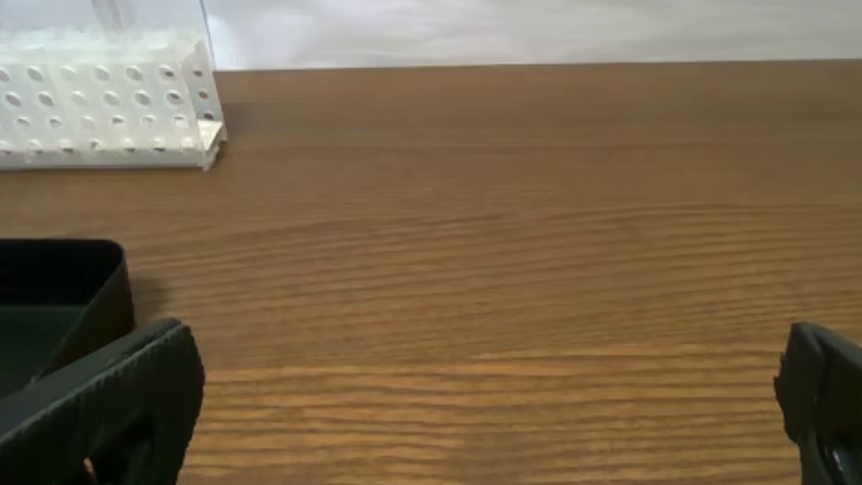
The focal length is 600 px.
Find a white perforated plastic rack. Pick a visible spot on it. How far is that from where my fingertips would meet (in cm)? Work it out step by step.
Where the fingertips would meet: at (489, 358), depth: about 9.9 cm
White perforated plastic rack: at (53, 97), depth: about 42.5 cm
Forward = object depth - fingertip depth = 42.5 - 9.9 = 32.6 cm
Right of the fingertips: about -31.0 cm
Down from the fingertips: about -8.5 cm
Straight-line distance = sqrt(forward^2 + right^2 + down^2) = sqrt(32.6^2 + (-31.0)^2 + (-8.5)^2) = 45.8 cm
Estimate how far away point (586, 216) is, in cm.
41.2
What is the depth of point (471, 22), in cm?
60.8
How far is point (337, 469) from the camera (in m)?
0.258
